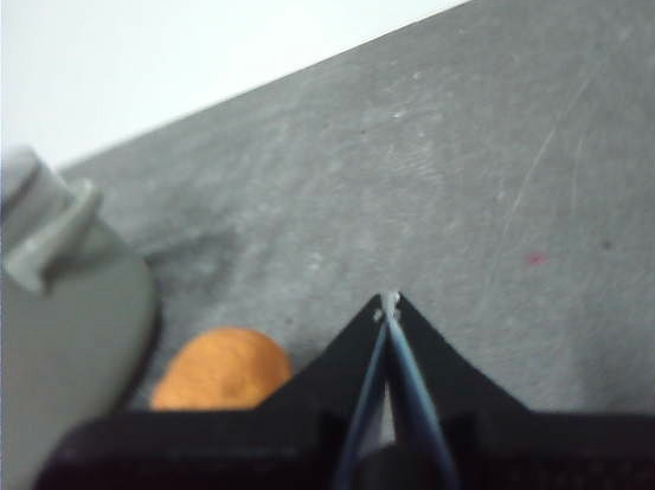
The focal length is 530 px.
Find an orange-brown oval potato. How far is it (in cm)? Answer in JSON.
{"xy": [228, 368], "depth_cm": 24.5}
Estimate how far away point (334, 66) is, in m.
0.735
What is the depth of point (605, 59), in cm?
43.6
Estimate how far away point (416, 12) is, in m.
0.741
